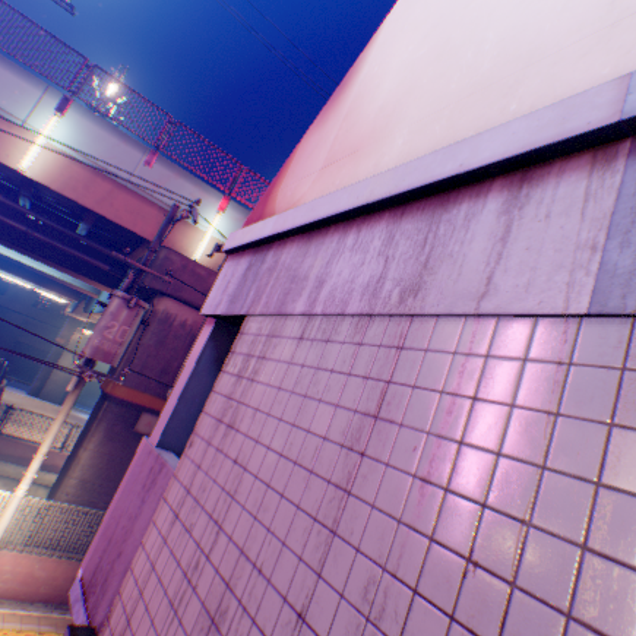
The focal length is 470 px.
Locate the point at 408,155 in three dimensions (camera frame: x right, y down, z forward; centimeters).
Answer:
(49, -86, 242)

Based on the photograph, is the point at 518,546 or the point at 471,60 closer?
the point at 518,546

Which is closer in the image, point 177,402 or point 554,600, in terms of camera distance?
point 554,600

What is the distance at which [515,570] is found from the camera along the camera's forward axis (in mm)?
1070

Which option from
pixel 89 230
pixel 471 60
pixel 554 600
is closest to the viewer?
pixel 554 600

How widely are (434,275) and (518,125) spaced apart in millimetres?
627

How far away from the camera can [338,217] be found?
264 cm

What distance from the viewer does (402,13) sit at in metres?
3.54

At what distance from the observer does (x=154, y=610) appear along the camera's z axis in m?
2.48

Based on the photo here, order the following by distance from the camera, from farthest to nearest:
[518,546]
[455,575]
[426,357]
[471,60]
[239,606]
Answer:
[471,60]
[239,606]
[426,357]
[455,575]
[518,546]

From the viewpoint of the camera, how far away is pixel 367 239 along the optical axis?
2344 millimetres

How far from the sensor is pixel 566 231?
1338 millimetres

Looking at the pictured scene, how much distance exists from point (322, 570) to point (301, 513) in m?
0.26

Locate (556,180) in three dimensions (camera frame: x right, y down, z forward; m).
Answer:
(0.79, -0.46, 1.46)

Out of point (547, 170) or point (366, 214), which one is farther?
point (366, 214)

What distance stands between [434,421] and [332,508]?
0.53m

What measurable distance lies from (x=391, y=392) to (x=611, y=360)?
0.79 m

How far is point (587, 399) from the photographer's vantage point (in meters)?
1.09

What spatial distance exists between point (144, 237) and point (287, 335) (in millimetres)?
13617

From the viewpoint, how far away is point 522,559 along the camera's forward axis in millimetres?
1067

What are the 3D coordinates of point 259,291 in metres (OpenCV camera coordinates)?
(-0.38, -0.18, 3.27)

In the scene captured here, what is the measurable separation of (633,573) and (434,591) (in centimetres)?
51

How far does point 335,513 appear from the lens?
168 centimetres
